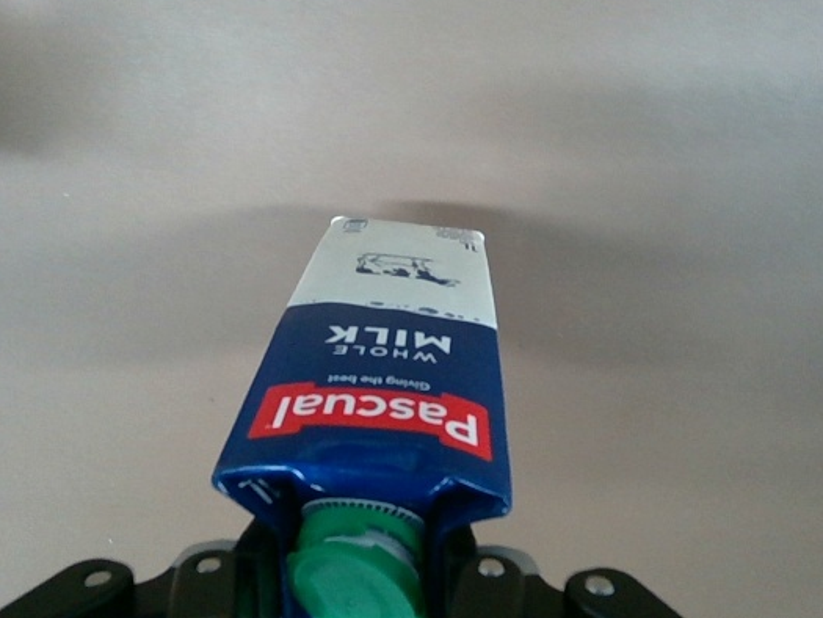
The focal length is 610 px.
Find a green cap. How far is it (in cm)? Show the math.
Pixel: (359, 596)
Edge pixels: (295, 549), (421, 594)
Size in pixels = sqrt((421 - 295)**2 + (594 - 549)**2) = 134 px
Physical size ~ 2.6 cm
Distance from the camera = focal length * physical size / size in pixels = 610 * 2.6 / 134 = 11.8 cm
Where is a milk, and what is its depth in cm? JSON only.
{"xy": [375, 397], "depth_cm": 14.0}
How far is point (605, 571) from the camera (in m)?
0.113
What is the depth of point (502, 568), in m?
0.116
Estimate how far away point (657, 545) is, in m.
0.449
